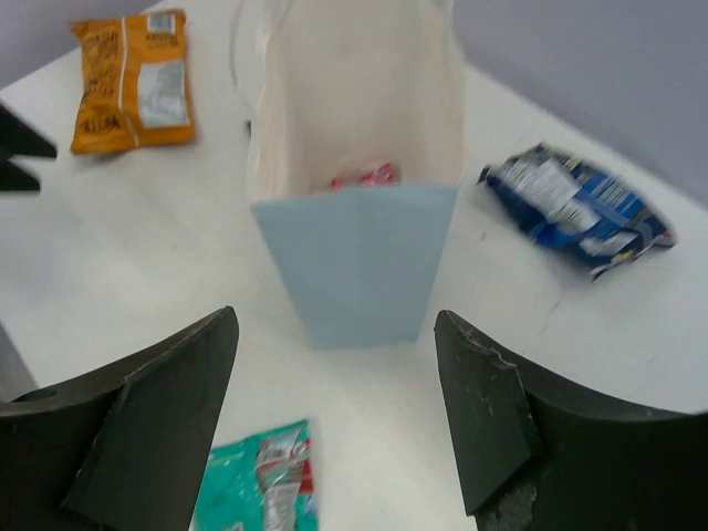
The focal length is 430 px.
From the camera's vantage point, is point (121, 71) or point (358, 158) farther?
point (121, 71)

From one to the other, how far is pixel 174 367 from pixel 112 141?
0.600m

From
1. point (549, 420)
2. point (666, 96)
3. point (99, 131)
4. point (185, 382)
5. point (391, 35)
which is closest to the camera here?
point (549, 420)

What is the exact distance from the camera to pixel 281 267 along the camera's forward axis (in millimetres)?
293

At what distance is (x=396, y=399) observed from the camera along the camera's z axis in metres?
0.439

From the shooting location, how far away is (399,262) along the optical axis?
29.7 centimetres

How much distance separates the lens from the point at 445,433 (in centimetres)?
42.2

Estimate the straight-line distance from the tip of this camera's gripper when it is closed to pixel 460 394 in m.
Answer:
0.050

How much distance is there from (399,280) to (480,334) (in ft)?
0.659

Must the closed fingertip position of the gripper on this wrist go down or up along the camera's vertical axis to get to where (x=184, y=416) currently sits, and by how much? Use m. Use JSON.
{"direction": "down", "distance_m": 0.018}

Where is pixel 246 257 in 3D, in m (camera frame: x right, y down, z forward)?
(-0.130, -0.018, 0.522)

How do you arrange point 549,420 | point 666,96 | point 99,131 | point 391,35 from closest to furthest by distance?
point 549,420
point 391,35
point 666,96
point 99,131

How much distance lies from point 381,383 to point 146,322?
275 mm

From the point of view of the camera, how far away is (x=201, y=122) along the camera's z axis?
2.053 ft

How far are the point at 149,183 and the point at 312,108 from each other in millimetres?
280

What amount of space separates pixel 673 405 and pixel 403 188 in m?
0.388

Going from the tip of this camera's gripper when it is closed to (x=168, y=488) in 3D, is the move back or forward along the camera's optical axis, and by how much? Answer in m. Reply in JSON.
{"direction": "back", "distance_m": 0.054}

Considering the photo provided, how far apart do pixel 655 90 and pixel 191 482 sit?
0.595 metres

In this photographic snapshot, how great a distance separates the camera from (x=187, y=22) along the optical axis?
2.405 ft

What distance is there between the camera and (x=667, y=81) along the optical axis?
1.541 feet

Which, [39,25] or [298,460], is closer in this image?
[298,460]

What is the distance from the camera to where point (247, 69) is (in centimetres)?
67.1

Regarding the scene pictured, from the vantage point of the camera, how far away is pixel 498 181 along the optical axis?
0.486 meters

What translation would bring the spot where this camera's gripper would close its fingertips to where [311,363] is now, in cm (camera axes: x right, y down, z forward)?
(-3.9, 8.0, 31.1)

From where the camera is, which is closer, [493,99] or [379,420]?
[379,420]

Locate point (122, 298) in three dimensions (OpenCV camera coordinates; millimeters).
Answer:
(-274, 31, 507)

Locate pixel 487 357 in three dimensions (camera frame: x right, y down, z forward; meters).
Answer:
(0.030, 0.020, 0.099)
